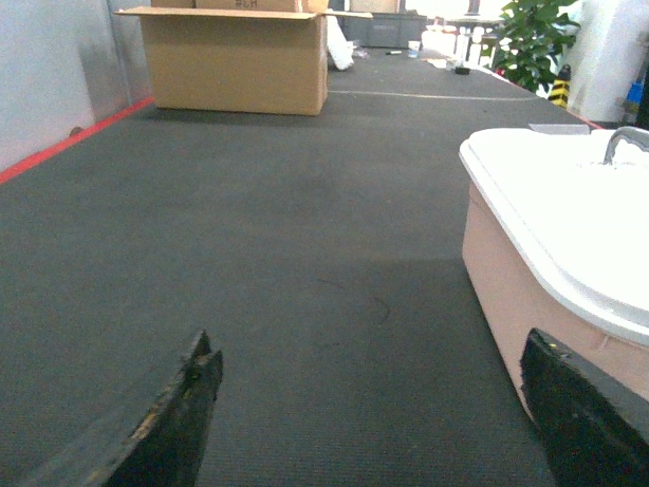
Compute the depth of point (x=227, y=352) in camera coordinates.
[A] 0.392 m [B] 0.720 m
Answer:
A
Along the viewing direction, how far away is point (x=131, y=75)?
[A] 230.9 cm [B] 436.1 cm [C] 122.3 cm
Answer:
C
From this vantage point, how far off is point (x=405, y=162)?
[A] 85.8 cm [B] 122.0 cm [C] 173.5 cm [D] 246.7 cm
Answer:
A
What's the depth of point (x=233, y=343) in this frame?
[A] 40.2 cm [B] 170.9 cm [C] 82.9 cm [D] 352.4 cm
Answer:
A
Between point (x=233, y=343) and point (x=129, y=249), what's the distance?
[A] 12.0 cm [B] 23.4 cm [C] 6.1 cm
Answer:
B
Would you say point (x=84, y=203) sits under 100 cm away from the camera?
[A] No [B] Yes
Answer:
B
